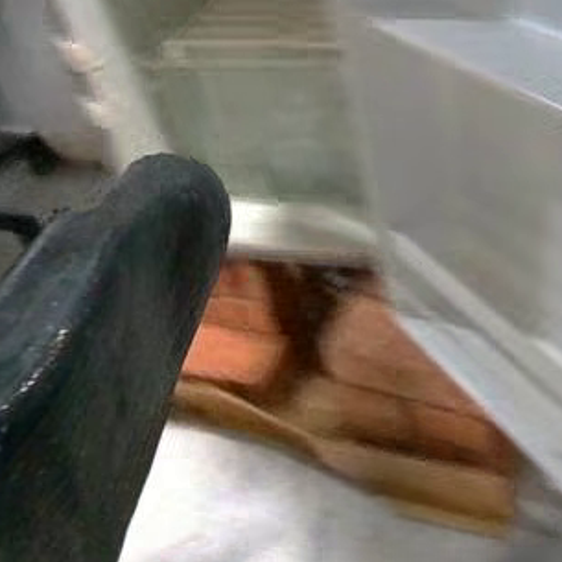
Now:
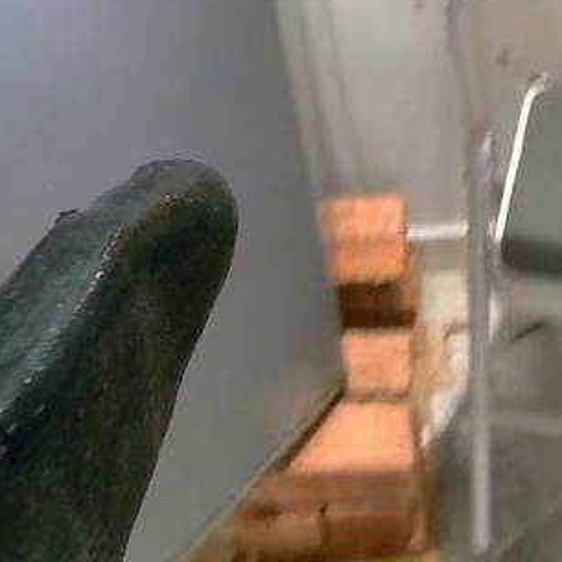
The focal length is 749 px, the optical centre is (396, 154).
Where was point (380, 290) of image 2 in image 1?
hidden
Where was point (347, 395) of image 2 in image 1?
hidden
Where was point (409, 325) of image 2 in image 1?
hidden
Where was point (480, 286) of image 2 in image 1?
out of view
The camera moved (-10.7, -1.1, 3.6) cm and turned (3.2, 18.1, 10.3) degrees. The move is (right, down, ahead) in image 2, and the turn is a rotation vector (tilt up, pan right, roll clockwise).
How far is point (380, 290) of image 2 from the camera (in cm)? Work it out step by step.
Match in image 1: hidden, so can't triangulate
Estimated depth ≈ 100.9 cm
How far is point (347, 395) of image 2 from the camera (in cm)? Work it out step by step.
Match in image 1: hidden, so can't triangulate
Estimated depth ≈ 84.4 cm
